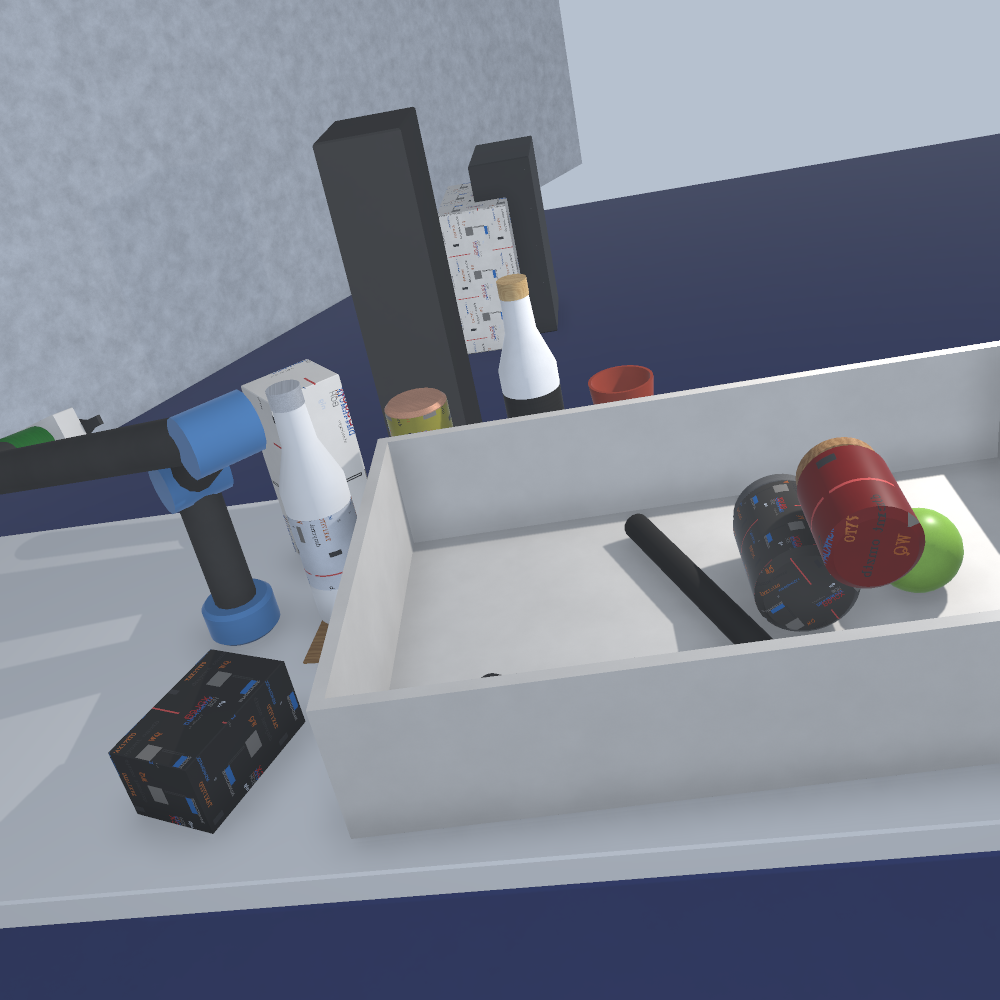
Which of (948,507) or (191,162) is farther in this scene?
(191,162)

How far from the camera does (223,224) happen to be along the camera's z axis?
4.057 m

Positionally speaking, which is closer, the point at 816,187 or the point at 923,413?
the point at 923,413

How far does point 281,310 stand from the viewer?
14.282ft

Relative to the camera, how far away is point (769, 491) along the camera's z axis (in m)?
0.910

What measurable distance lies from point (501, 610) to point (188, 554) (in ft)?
1.322

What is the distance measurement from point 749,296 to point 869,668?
10.757 ft

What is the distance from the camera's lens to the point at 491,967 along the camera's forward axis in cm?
163.5

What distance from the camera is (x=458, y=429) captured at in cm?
104.5

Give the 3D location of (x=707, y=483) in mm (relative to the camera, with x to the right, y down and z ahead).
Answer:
(204, -16, 1064)

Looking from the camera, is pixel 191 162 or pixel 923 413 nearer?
pixel 923 413

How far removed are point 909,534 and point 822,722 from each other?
0.497 ft

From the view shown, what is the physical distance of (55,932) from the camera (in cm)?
185.4

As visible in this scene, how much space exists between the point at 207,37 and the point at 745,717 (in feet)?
12.593

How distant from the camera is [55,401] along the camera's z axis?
3613 millimetres

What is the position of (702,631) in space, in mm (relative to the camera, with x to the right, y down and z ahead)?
(168, 109, 896)

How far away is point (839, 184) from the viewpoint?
186.49 inches
